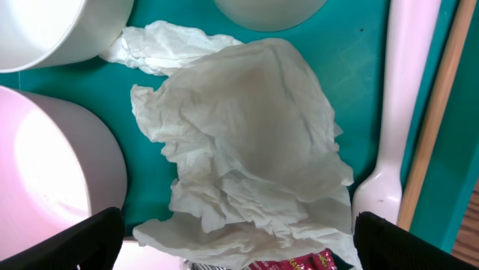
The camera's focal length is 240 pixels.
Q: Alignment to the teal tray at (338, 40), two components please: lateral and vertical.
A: 5.3 cm right / 6.1 cm up
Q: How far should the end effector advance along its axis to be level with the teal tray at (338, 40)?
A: 6.7 cm
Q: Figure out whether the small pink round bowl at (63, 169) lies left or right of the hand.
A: Left
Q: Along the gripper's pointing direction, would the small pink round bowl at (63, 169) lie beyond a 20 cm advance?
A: No
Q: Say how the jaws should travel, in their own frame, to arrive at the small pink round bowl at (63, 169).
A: 12.9 cm left / 2.8 cm down / 7.7 cm forward
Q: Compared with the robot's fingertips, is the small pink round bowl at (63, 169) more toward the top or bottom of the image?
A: Top
